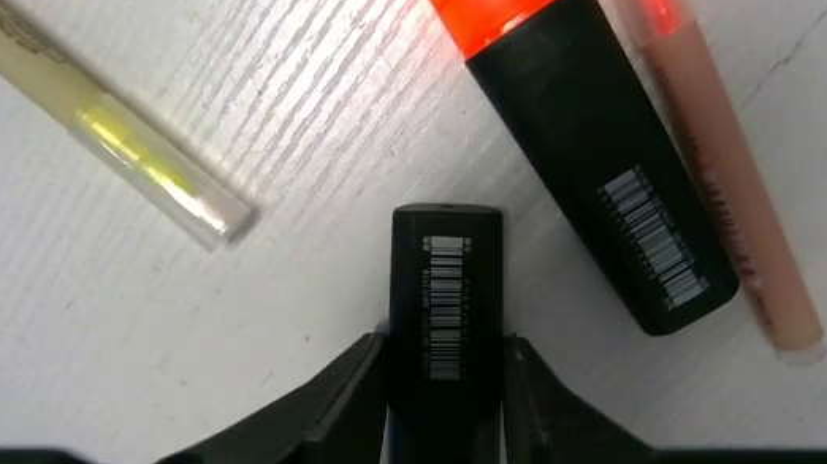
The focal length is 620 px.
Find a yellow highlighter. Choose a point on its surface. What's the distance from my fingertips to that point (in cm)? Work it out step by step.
Where the fingertips would meet: at (444, 350), depth ~ 14.9 cm
Yellow highlighter: at (8, 45), depth ~ 12.6 cm
Forward = object depth - fingertip depth = 12.6 - 14.9 = -2.3 cm
Right of the fingertips ~ -8.8 cm
Down from the fingertips ~ -6.5 cm
Total distance = sqrt(forward**2 + right**2 + down**2) = sqrt((-2.3)**2 + (-8.8)**2 + (-6.5)**2) = 11.2 cm
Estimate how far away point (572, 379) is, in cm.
15.3
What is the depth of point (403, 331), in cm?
13.7
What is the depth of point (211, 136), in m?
0.137
